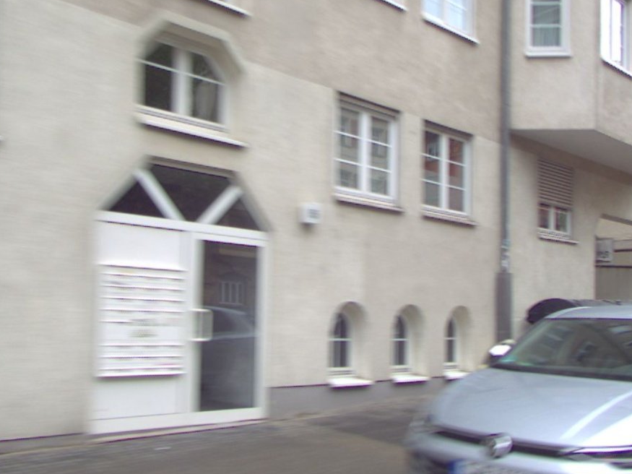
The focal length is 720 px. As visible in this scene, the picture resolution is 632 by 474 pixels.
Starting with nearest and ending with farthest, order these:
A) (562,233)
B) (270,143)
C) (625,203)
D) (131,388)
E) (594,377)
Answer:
(594,377), (131,388), (270,143), (562,233), (625,203)

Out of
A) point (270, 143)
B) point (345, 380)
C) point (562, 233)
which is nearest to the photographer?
point (270, 143)

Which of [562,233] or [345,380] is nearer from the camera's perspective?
[345,380]

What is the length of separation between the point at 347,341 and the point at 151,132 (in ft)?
12.9

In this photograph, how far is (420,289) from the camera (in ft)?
32.9

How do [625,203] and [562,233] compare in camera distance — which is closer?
[562,233]

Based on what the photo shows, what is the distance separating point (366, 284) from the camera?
9.28 m

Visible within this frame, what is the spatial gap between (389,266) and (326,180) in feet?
5.05

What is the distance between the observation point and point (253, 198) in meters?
8.08

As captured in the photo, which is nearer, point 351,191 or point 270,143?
point 270,143

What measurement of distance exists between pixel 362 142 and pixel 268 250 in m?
2.19

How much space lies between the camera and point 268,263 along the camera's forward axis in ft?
26.9

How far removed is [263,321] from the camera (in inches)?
319

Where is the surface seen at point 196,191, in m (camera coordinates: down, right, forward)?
(-0.60, -1.66, 9.85)

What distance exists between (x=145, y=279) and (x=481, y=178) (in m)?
6.10

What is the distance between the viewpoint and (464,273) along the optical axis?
10.8 meters

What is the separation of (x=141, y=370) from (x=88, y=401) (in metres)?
0.64

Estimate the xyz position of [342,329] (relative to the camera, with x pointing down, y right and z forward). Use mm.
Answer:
(1197, 344, 9568)

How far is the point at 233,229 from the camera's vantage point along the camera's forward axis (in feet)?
26.0

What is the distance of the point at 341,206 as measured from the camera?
901 cm

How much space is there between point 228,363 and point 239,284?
99cm

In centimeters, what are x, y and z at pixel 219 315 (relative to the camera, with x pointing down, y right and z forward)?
(99, -126, 927)

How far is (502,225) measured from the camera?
11.6m
